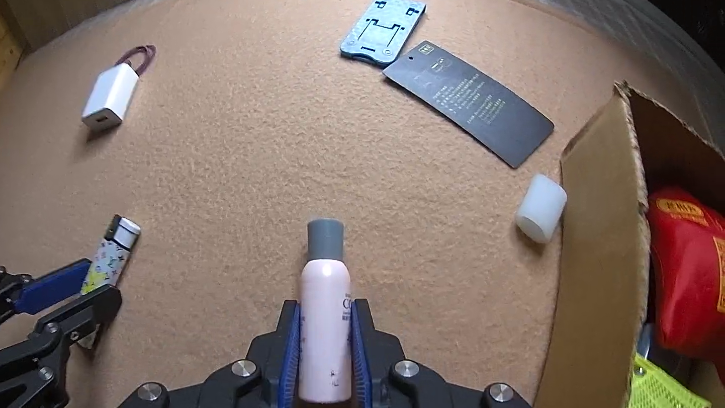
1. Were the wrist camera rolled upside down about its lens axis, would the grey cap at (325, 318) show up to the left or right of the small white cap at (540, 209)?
Right.
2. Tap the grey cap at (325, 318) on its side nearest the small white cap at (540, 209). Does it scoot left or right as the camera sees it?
Left.
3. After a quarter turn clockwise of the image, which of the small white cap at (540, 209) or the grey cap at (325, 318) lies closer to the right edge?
The small white cap.
